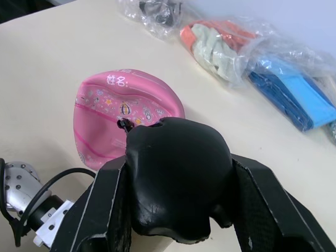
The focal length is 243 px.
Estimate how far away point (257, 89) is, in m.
0.598
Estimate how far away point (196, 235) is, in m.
0.070
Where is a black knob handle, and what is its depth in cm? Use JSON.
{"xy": [176, 172], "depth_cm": 7.5}
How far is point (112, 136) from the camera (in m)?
0.368
